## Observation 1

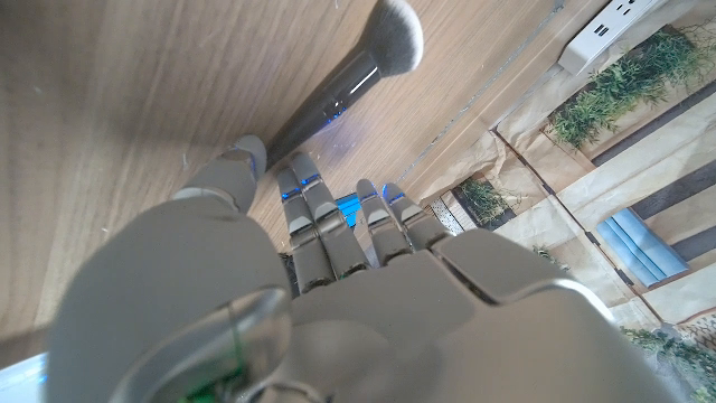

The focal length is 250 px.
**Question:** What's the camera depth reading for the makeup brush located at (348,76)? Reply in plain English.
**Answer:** Estimated at 13.5 cm.

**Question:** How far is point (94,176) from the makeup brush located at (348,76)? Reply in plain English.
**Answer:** About 12.0 cm apart.

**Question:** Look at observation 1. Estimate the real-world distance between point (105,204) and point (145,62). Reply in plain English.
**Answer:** Approximately 6.6 cm.

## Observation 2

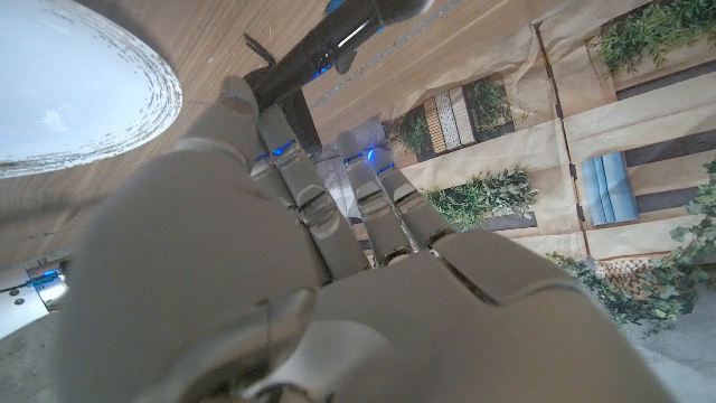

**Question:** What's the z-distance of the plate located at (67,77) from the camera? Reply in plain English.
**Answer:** Close to 19.1 cm.

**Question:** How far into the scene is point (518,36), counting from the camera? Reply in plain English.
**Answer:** Somewhere near 49.3 cm.

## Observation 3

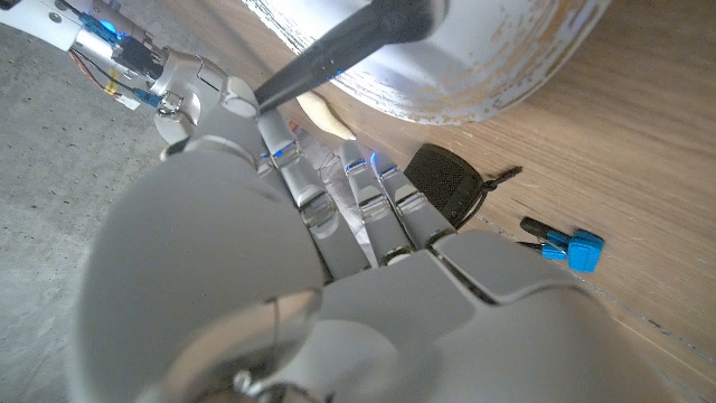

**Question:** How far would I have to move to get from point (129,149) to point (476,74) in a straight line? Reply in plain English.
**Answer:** I'd say 94.7 cm.

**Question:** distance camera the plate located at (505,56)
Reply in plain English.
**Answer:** Looks like 10.3 cm.

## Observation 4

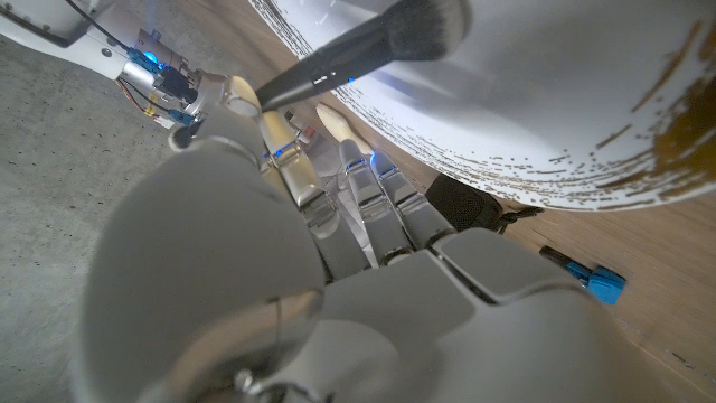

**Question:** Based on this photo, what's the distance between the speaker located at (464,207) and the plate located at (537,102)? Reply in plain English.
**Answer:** About 15.4 cm.

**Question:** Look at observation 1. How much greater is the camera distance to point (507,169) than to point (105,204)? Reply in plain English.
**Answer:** It's 42.8 cm deeper.

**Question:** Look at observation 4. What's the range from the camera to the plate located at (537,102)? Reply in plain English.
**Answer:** Depth: 10.1 cm.

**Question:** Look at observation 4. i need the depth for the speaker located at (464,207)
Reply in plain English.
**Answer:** Estimated at 24.6 cm.

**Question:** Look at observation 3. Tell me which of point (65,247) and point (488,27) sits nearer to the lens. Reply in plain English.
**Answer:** Going with point (488,27).

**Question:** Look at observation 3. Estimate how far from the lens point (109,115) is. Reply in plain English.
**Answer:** Roughly 66.7 cm from the viewpoint.

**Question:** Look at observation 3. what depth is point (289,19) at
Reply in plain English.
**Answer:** The camera is 21.2 cm from point (289,19).

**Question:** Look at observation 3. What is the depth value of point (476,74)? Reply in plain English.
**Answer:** Depth: 12.3 cm.

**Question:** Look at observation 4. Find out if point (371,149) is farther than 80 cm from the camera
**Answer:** No.

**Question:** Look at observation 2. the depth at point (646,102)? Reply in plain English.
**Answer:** It's about 42.1 cm away.

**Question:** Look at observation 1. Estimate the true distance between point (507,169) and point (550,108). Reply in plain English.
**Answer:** Straight line: 13.1 cm.

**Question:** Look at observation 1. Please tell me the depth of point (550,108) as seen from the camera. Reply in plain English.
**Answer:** It's roughly 50.3 cm from the lens.

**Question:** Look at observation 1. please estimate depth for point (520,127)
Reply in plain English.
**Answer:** The depth is 53.1 cm.

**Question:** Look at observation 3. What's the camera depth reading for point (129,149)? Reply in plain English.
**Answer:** Roughly 73.6 cm from the viewpoint.

